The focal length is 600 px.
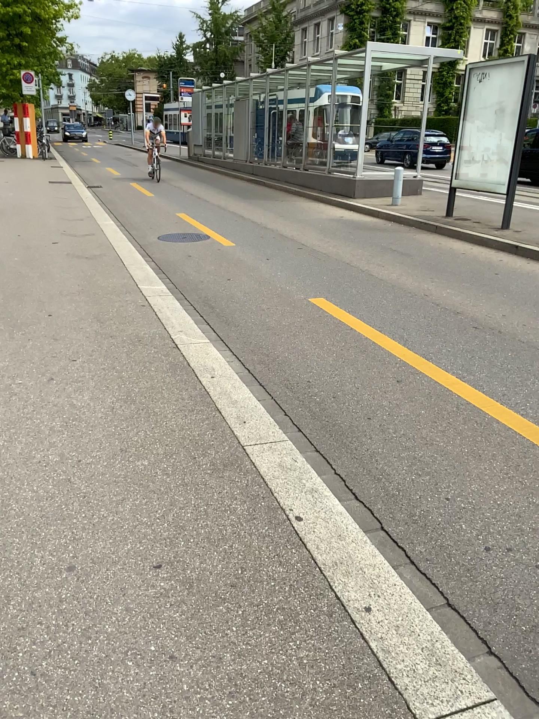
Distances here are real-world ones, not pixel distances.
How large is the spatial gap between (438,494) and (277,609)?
1.09m

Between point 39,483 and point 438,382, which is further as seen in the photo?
point 438,382

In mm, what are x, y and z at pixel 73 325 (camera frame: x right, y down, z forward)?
(-1433, -229, 4324)

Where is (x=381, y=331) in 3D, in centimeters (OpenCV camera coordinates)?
(89, -21, 477)

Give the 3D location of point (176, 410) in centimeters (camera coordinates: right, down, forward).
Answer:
(-49, 28, 315)

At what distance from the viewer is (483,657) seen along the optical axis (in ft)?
6.06

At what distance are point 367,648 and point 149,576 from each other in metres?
0.73

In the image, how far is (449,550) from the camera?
90.7 inches

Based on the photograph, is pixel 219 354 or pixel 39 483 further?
pixel 219 354

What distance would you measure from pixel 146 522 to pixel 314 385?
70.3 inches

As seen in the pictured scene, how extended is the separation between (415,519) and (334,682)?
0.99 metres

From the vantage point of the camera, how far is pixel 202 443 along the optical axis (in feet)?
9.27

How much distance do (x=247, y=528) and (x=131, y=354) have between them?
1.94 meters

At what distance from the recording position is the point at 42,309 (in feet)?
15.2

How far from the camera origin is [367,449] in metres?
3.03

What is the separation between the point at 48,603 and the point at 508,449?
2.24m

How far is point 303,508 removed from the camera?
2383 mm

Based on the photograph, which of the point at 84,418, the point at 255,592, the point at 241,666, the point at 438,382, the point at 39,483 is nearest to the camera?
the point at 241,666

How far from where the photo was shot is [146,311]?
188 inches

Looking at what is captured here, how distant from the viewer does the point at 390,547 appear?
232 centimetres

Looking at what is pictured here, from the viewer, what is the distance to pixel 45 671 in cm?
161

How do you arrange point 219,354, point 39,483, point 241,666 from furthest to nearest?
point 219,354
point 39,483
point 241,666

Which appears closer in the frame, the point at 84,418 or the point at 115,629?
the point at 115,629
